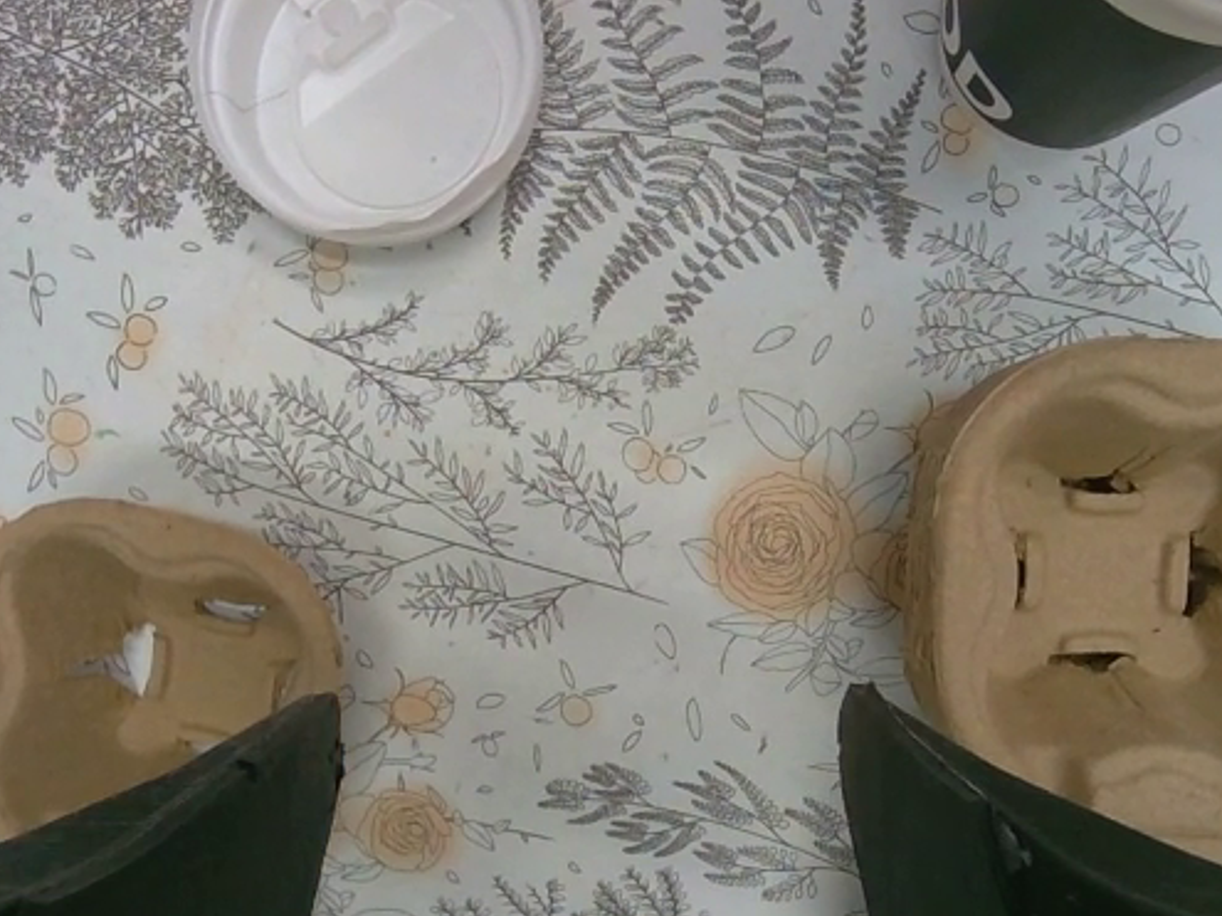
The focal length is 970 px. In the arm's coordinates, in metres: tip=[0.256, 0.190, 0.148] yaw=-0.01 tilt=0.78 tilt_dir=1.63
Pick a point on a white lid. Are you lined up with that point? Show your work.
White lid: pixel (369, 112)
Spot straight below the gripper: (628, 616)
Error right in the picture ≈ -0.070 m
Error up in the picture ≈ 0.137 m
Picture right, in the arm's axes = (cos(yaw), sin(yaw)) = (cos(-0.01), sin(-0.01)) = (1.000, -0.010)
Picture up, in the arm's axes = (-sin(yaw), cos(yaw)) = (0.010, 1.000)
Move = error right × picture right + error up × picture up = -0.070 × (1.000, -0.010) + 0.137 × (0.010, 1.000) = (-0.069, 0.138) m
Target = tip + move = (0.256, 0.190) + (-0.069, 0.138) = (0.187, 0.328) m
Length of the move = √((-0.069)² + 0.138²) = 0.154 m
Lined up (within 0.02 m)? 0.154 ≥ 0.02, so no
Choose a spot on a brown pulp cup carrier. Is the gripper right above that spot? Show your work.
Brown pulp cup carrier: pixel (134, 633)
Spot straight below the gripper: (628, 616)
Error right in the picture ≈ -0.149 m
Error up in the picture ≈ -0.006 m
Picture right, in the arm's axes = (cos(yaw), sin(yaw)) = (cos(-0.01), sin(-0.01)) = (1.000, -0.010)
Picture up, in the arm's axes = (-sin(yaw), cos(yaw)) = (0.010, 1.000)
Move = error right × picture right + error up × picture up = -0.149 × (1.000, -0.010) + (-0.006) × (0.010, 1.000) = (-0.149, -0.005) m
Target = tip + move = (0.256, 0.190) + (-0.149, -0.005) = (0.107, 0.185) m
Length of the move = √((-0.149)² + (-0.005)²) = 0.149 m
Lined up (within 0.02 m)? 0.149 ≥ 0.02, so no
